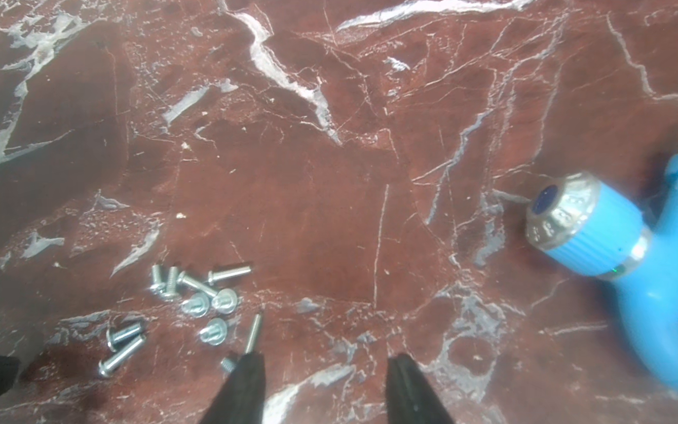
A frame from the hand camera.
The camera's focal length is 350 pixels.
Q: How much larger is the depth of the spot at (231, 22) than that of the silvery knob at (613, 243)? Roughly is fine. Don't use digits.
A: seven centimetres
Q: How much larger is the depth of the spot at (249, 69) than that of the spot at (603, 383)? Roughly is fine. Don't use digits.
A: four centimetres
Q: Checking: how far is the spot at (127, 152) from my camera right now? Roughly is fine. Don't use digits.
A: twenty-one centimetres
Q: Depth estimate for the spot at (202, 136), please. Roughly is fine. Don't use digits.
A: twenty-one centimetres
